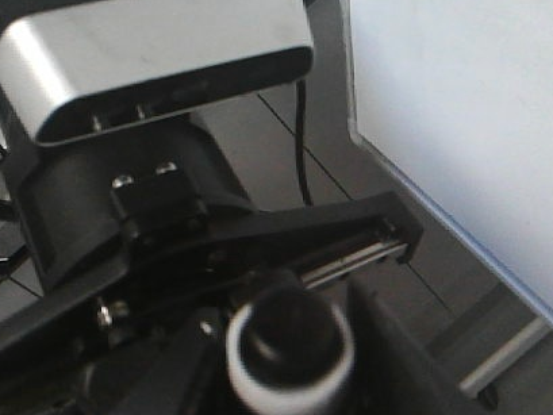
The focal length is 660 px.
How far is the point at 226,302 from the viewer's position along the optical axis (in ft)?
0.629

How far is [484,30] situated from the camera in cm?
48.4

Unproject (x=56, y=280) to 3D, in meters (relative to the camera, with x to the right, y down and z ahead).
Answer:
(-0.057, 0.019, 0.174)

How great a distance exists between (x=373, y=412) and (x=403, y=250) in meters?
0.132

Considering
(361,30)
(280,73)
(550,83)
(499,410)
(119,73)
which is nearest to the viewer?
(119,73)

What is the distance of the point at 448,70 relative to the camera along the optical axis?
550 millimetres

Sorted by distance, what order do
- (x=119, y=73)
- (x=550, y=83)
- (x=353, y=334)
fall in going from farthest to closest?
(x=550, y=83) > (x=119, y=73) > (x=353, y=334)

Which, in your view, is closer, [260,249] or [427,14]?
[260,249]

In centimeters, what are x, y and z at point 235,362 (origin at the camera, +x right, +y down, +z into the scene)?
(-0.6, 2.1, 9.2)

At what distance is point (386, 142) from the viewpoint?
0.727 metres

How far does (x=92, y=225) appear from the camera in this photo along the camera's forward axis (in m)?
0.175

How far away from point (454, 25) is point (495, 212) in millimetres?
159

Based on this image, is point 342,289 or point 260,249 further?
point 342,289

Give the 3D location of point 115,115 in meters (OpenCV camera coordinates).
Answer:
(-0.037, -0.021, 0.152)

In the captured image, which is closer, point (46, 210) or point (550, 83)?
point (46, 210)

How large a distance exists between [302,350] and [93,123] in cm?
8.5

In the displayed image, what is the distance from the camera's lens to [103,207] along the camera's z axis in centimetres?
17.6

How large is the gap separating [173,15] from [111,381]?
0.099 metres

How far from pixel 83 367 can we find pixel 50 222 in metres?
0.040

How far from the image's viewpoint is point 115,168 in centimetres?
18.0

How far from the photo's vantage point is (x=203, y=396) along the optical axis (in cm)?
8.8

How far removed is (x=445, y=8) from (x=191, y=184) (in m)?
0.411

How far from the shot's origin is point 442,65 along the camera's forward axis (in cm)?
55.4
